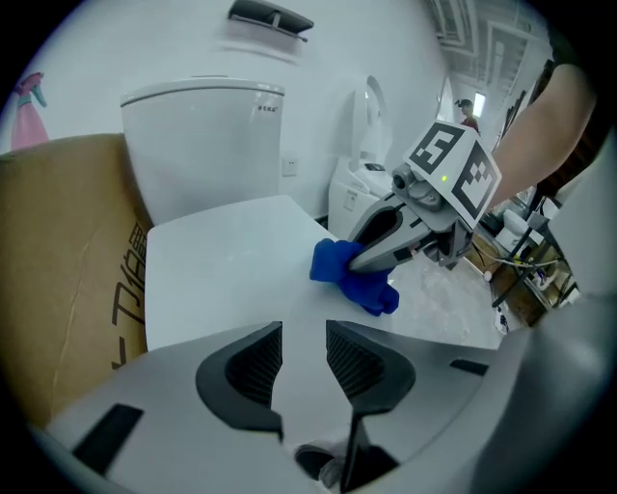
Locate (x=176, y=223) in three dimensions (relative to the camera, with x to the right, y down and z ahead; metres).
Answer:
(-0.272, -0.052, 0.243)

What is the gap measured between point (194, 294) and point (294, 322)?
14.8cm

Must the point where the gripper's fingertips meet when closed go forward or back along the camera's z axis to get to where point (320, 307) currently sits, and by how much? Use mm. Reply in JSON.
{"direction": "forward", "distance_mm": 93}

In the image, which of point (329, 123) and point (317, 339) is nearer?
point (317, 339)

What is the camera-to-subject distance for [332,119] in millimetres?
606

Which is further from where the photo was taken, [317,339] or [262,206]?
[262,206]

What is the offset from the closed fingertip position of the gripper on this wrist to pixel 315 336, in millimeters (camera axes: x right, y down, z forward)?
(3, 61, 62)

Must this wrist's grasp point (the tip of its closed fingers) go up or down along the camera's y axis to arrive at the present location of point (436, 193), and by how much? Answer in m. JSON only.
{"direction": "up", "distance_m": 0.104}

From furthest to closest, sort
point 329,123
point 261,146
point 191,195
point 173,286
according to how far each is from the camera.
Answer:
1. point 329,123
2. point 261,146
3. point 191,195
4. point 173,286

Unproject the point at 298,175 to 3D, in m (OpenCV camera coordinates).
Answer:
(-0.047, -0.385, 0.720)

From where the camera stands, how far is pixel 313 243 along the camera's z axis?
292 mm

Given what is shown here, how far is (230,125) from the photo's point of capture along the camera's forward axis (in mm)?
237

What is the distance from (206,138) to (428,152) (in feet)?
1.221

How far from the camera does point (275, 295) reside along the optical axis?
20.3 centimetres

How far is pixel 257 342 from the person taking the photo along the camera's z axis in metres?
0.066

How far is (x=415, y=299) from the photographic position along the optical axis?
71.6cm

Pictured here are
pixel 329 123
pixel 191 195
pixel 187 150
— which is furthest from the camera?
pixel 329 123

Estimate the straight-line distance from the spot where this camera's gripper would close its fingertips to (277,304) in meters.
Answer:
0.101

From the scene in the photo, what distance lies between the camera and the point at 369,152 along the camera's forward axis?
75.0 centimetres

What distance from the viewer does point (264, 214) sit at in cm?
31.8

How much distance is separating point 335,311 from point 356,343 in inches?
5.50

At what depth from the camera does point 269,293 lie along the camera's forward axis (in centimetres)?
20.3

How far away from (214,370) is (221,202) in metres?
0.377

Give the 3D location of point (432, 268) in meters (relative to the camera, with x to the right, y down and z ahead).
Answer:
(0.997, 0.165, 0.948)

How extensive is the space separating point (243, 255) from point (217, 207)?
155 mm

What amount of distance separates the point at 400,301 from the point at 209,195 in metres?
0.944
